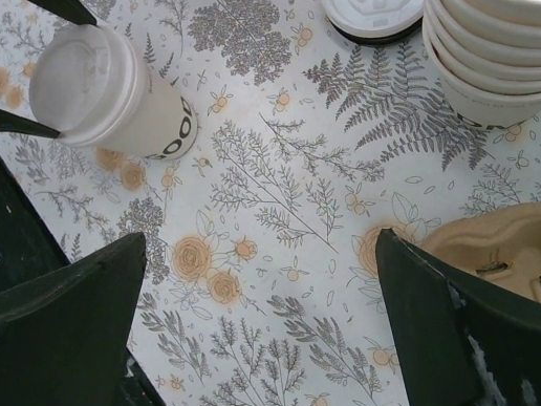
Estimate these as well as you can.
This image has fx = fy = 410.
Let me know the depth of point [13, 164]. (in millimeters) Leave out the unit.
476
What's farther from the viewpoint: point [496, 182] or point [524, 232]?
point [496, 182]
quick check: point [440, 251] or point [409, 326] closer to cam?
point [409, 326]
